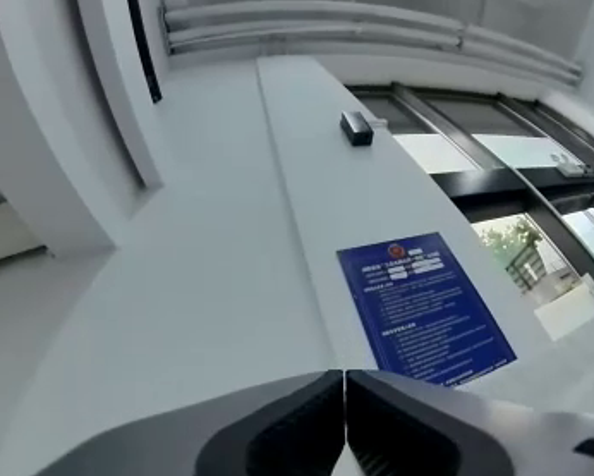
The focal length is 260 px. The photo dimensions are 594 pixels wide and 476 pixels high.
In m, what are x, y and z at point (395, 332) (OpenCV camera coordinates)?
(0.190, 0.187, 0.464)

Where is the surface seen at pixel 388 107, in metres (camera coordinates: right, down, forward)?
(0.892, -1.339, 2.365)

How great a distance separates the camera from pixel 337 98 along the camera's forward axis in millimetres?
1337

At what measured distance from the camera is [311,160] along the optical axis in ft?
2.927

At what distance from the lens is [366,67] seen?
95.60 inches

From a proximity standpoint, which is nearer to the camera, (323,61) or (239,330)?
(239,330)

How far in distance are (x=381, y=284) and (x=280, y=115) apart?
3.189 feet

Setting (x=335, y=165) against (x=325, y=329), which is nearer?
(x=325, y=329)

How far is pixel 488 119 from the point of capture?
2.437 m

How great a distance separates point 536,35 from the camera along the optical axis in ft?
8.411

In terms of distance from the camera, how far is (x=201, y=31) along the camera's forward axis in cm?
200.7

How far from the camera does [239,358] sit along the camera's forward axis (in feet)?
1.534

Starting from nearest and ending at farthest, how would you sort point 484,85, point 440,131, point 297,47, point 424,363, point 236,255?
1. point 424,363
2. point 236,255
3. point 440,131
4. point 297,47
5. point 484,85

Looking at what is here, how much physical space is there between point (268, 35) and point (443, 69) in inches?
82.00

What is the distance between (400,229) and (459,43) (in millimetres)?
3365

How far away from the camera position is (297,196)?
2.505 feet

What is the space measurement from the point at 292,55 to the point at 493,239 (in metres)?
2.305

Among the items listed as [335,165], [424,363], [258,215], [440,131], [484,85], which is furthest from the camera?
[484,85]

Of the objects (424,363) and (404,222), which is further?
(404,222)

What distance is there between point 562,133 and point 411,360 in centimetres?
417.8

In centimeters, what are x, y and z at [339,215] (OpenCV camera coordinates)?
(11.3, -6.1, 69.7)

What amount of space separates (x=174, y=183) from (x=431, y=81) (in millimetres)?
3154

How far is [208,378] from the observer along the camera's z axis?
0.444 m
